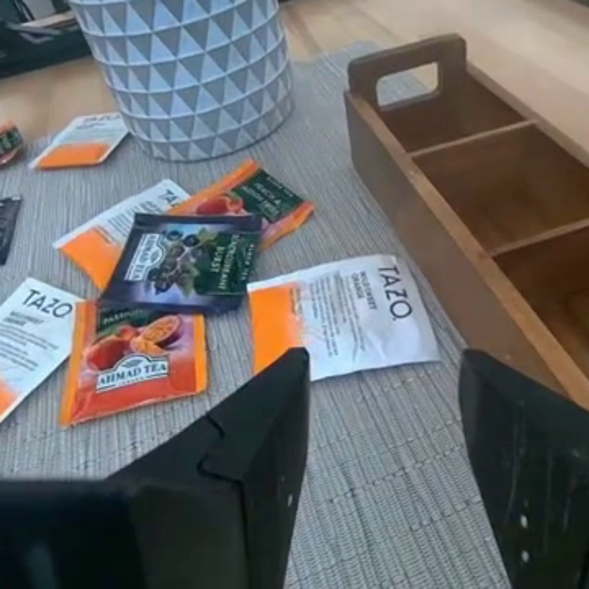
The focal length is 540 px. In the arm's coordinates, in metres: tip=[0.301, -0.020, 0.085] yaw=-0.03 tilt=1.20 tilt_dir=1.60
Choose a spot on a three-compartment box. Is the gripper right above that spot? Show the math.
Three-compartment box: at (555, 246)
Going straight down, the gripper lands at: (418, 553)
Gap right in the image ≈ 0.062 m
Gap up in the image ≈ 0.087 m
Image right, in the arm's axes = (cos(yaw), sin(yaw)) = (cos(-0.03), sin(-0.03)) = (1.000, -0.030)
Image up, in the arm's axes = (-sin(yaw), cos(yaw)) = (0.030, 1.000)
Move = gap right × image right + gap up × image up = 0.062 × (1.000, -0.030) + 0.087 × (0.030, 1.000) = (0.065, 0.085) m
Goal = tip + move = (0.301, -0.020) + (0.065, 0.085) = (0.366, 0.065) m
Length of the move = √(0.065² + 0.085²) = 0.107 m
Lined up (within 0.02 m)? 0.107 ≥ 0.02, so no
